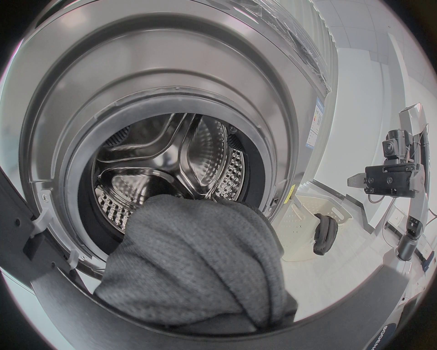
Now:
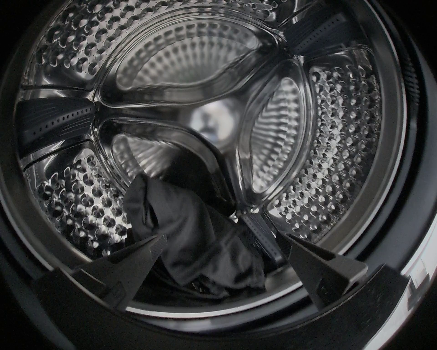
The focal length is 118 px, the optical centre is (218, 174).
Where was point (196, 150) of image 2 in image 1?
[159, 174]
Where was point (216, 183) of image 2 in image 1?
[176, 187]
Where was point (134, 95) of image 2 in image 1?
[117, 154]
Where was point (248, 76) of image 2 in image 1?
[176, 129]
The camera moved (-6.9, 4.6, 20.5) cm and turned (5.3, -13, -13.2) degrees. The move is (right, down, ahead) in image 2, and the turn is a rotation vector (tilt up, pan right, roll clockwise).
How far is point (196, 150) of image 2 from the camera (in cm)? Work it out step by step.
Match in image 1: (159, 174)
Lens distortion: small
With the camera's turn undone = (159, 174) rotated by (-5.3, 13, 13.2) degrees = (190, 175)
Disparity in y = 175 - 150 = 25 px
Pixels from centre = 175 - 174 = 1 px
Depth = (focal length · move down - pixels from centre · move ahead) / disparity = (118 · 4.6 - 1 · 20.5) / 25 = (542.8 - 20.5) / 25 = 522.3 / 25 = 20.9 cm
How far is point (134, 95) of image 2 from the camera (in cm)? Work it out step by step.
Match in image 1: (117, 154)
Lens distortion: too large to triangulate
Depth by eye ≈ 15.4 cm
